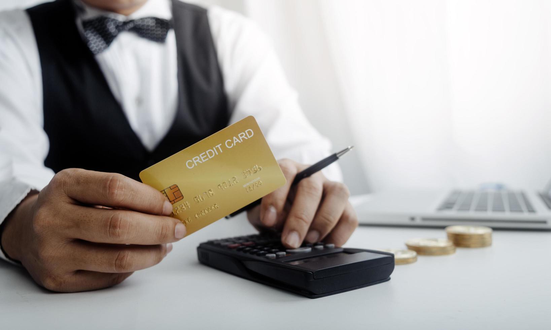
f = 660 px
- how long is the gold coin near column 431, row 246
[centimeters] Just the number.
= 4.1
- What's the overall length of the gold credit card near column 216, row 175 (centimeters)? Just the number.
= 8.0
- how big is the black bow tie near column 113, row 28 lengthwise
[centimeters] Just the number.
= 11.3
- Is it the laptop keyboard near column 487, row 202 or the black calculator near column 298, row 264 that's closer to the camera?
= black calculator
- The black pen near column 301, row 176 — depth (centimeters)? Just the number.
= 55.1
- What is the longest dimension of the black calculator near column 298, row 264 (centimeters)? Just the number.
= 13.5
